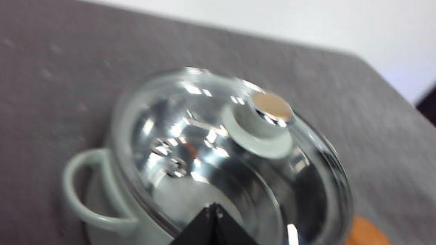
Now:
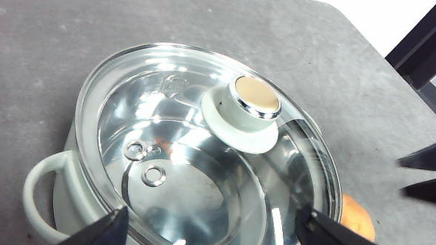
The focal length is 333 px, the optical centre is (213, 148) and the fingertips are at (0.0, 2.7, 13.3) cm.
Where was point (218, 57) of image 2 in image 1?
[240, 81]
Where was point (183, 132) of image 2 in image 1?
[205, 152]
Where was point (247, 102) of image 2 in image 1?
[263, 111]
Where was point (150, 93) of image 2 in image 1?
[178, 114]
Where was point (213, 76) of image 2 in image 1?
[234, 97]
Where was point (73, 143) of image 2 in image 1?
[108, 143]
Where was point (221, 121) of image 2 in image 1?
[239, 130]
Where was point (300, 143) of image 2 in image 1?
[310, 154]
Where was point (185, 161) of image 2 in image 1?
[205, 179]
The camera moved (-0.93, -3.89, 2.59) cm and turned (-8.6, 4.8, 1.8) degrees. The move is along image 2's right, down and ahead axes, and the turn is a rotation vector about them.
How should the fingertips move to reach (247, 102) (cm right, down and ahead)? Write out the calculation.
Same point in image 1: (263, 111)
Lens distortion: small
Without the rotation = (263, 111) rotated by (8.6, -4.8, -1.8) degrees = (234, 59)
Shift in y = 59 − 102 = -43 px
Pixels from centre = 59 − 148 = -89 px
Depth = (focal length × move down − pixels from centre × move ahead) / shift = (333 × (-3.89) − (-89) × 2.59) / (-43) = (-1295.37 − (-230.51)) / (-43) = -1064.86 / (-43) = 24.8 cm
Right of the camera = (x − centre x) × depth / focal length = (247 − 213) × 24.8 / 333 = 2.5 cm
Down from the camera = (y − centre y) × depth / focal length = (102 − 148) × 24.8 / 333 = -3.4 cm
From the fingertips = (right, down, depth) − fingertips = (2.5, -3.4, 24.8) − (0.0, 2.7, 13.3) = (2.5, -6.1, 11.5) cm
Would closing now pinch that exact spot? no
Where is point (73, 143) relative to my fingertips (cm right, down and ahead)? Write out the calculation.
Same point in image 1: (108, 143)
Lens distortion: small
Without the rotation = (108, 143) rotated by (8.6, -4.8, -1.8) degrees = (74, 95)
Shift in y = 95 − 143 = -48 px
Pixels from centre = 95 − 148 = -53 px
Depth = (focal length × move down − pixels from centre × move ahead) / shift = (333 × (-3.89) − (-53) × 2.59) / (-48) = (-1295.37 − (-137.27)) / (-48) = -1158.1 / (-48) = 24.1 cm
Right of the camera = (x − centre x) × depth / focal length = (73 − 213) × 24.1 / 333 = -10.1 cm
Down from the camera = (y − centre y) × depth / focal length = (143 − 148) × 24.1 / 333 = -0.4 cm
From the fingertips = (right, down, depth) − fingertips = (-10.1, -0.4, 24.1) − (0.0, 2.7, 13.3) = (-10.1, -3.1, 10.8) cm
Would closing now pinch that exact spot? no
